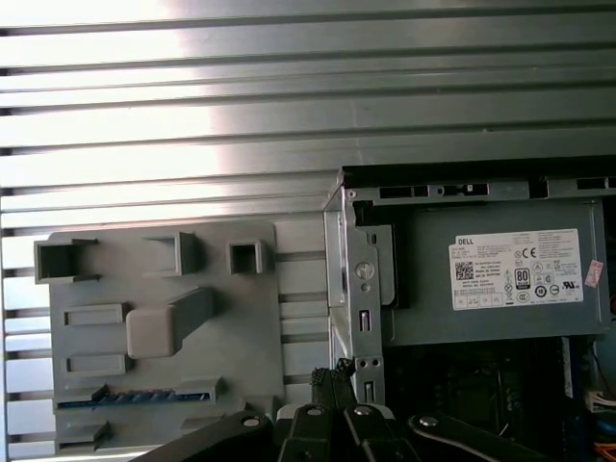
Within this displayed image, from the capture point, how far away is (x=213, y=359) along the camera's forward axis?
36.4 cm

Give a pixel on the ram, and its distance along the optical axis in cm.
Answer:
[135, 397], 34.8 cm

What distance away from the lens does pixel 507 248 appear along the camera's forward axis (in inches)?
8.63

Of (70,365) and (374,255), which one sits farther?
(70,365)

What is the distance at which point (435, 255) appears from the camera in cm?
21.8

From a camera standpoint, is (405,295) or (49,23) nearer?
(405,295)

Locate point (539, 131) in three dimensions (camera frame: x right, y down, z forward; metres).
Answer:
(0.235, -0.106, 0.381)

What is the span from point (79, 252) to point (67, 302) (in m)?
0.049

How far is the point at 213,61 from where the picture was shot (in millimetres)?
379

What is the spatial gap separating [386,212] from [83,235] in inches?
11.91

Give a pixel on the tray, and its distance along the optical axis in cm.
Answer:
[252,328], 36.6 cm

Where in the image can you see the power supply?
[500,273]

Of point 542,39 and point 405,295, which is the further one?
point 542,39

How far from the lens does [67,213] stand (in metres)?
0.372

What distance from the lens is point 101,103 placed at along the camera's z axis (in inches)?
14.80

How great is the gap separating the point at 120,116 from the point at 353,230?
0.294 m

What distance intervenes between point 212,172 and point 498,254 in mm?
267

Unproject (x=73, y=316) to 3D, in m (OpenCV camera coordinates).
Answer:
(-0.217, 0.075, 0.353)

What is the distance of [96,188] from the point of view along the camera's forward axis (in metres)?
0.374

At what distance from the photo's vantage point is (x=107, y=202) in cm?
37.3
